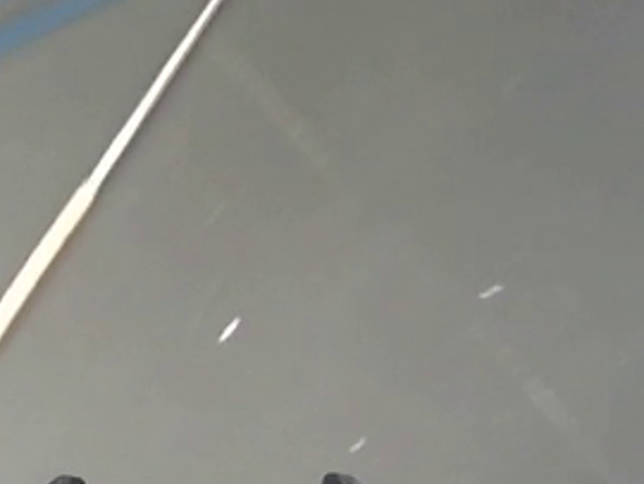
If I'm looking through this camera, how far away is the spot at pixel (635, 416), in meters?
It's about 0.321 m away.
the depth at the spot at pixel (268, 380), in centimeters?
Estimated at 33.2 cm.
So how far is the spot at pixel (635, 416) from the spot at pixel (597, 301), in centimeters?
Straight line: 4.3 cm.
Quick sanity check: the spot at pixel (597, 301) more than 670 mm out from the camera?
No
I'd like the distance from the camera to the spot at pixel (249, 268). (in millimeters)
324 mm from the camera.
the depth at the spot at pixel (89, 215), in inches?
The spot at pixel (89, 215) sits about 12.8 in away.
